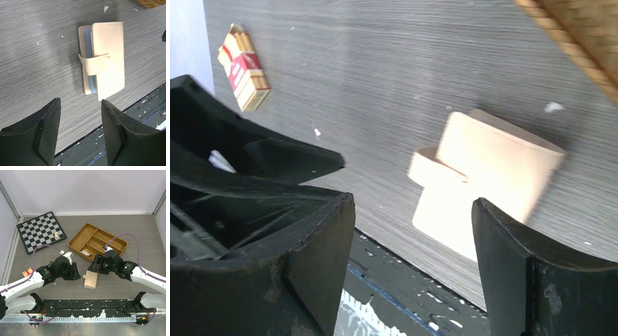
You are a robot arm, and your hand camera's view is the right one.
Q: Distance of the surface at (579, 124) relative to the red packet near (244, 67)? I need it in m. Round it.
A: 0.42
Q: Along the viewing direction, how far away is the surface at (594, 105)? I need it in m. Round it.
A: 0.18
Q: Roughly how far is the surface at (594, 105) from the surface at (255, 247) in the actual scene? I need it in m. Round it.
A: 0.20
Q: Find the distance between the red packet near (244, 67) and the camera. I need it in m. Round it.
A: 0.43
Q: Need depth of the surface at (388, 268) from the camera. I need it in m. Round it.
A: 0.35
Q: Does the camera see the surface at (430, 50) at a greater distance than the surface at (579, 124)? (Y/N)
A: Y
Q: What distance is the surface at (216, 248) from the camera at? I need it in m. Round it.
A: 0.19
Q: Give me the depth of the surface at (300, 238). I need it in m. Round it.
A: 0.09
